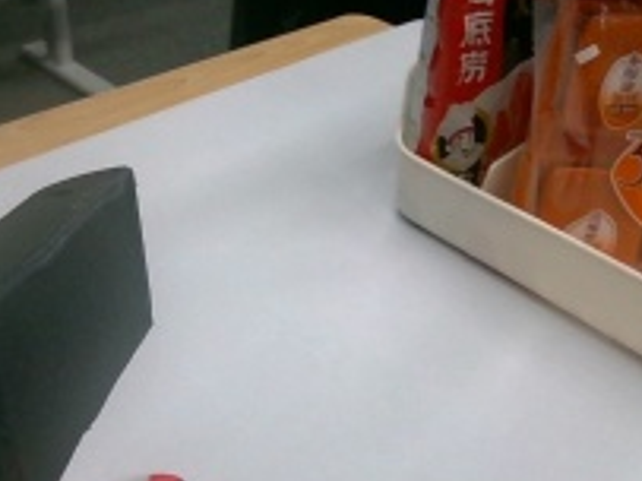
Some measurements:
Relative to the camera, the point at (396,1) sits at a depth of 56 inches.
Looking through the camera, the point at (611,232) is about 14 inches away.
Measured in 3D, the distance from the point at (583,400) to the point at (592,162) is 5 inches.
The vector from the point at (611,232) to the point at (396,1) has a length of 46 inches.
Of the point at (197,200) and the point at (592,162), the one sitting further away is the point at (197,200).
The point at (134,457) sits 11 inches from the camera.
